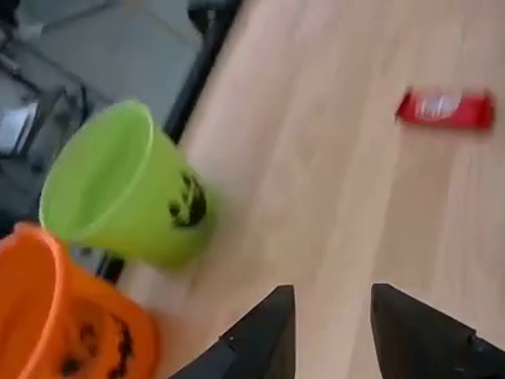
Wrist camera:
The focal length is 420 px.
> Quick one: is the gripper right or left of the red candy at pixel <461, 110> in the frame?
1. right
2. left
2. left
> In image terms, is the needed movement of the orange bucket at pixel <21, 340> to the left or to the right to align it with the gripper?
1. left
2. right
2. right
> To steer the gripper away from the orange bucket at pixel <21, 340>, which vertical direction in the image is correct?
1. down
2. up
2. up
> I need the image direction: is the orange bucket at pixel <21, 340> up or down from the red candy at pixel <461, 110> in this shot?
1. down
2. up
1. down
